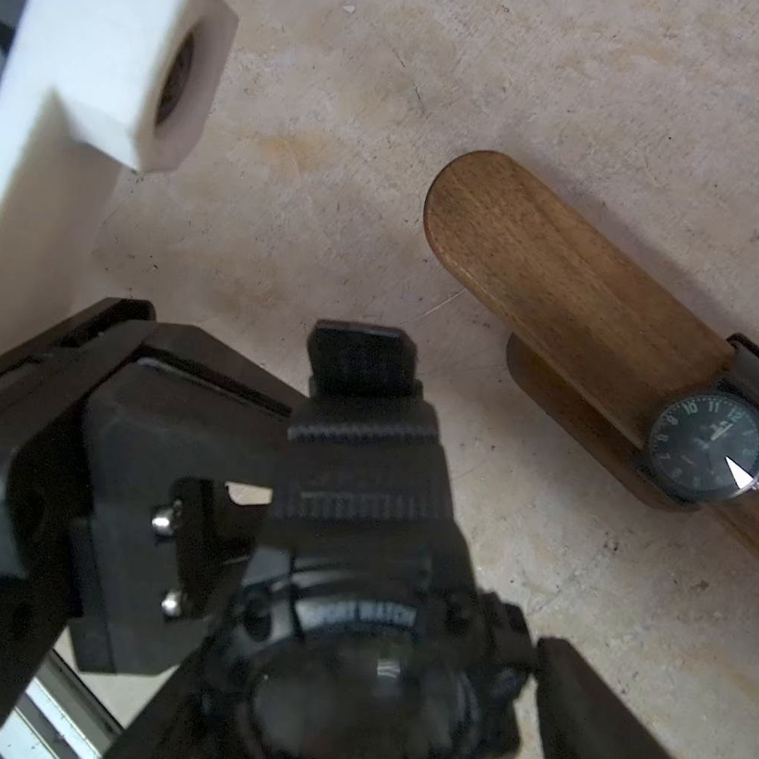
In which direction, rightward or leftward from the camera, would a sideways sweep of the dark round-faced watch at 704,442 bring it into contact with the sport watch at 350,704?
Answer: leftward
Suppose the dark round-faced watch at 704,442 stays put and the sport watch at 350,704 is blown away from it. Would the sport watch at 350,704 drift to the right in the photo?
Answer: no
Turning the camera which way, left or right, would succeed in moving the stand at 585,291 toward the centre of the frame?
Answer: right
